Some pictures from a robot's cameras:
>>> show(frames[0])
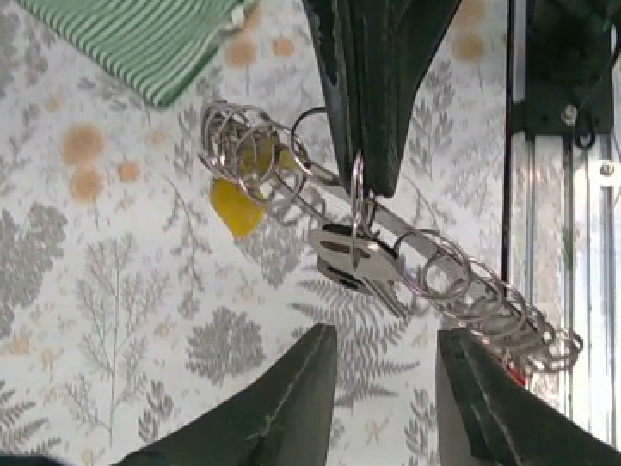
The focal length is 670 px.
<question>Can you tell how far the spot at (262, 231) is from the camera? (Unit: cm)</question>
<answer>55.3</answer>
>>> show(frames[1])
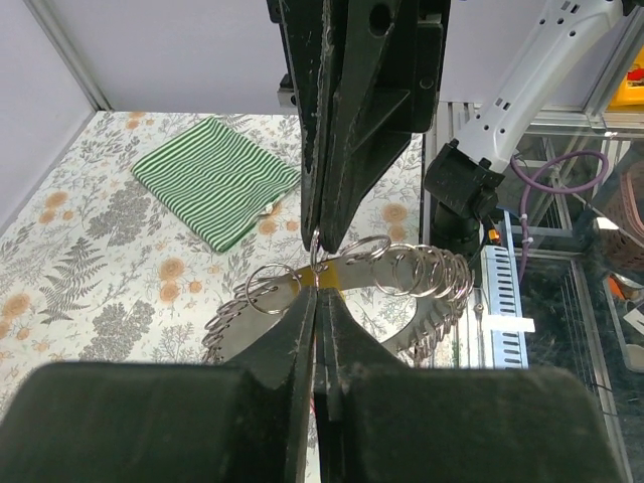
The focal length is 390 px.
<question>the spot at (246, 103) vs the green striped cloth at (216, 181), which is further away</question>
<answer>spot at (246, 103)</answer>
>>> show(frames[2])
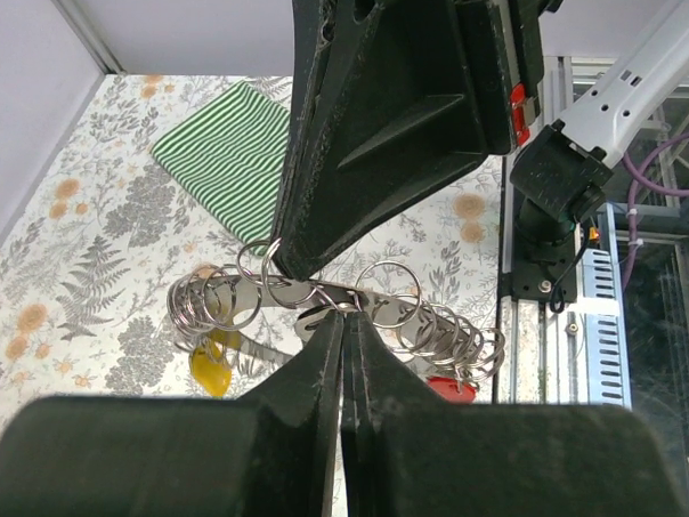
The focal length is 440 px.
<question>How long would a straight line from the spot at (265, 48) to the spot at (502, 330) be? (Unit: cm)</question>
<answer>61.1</answer>
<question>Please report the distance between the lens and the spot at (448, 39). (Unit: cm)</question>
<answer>13.2</answer>
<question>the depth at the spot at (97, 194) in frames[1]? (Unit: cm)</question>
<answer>70.5</answer>
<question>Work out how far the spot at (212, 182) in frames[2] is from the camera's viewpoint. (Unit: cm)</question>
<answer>64.4</answer>
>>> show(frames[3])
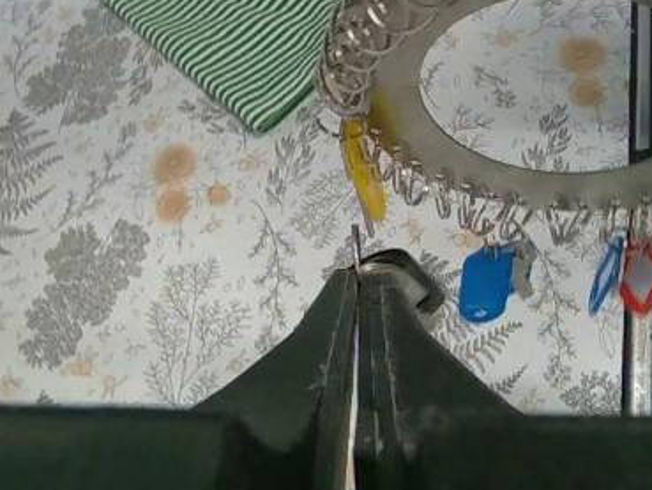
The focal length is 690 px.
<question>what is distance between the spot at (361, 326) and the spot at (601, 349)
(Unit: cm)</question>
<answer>38.7</answer>
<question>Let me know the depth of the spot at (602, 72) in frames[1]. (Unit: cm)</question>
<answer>66.3</answer>
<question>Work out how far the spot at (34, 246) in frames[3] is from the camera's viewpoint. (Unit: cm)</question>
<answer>58.5</answer>
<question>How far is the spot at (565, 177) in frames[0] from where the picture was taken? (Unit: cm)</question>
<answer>51.3</answer>
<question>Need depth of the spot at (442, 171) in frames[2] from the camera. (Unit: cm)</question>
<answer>15.3</answer>
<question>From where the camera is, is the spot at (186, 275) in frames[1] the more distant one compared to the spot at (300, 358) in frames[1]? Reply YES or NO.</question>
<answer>YES</answer>
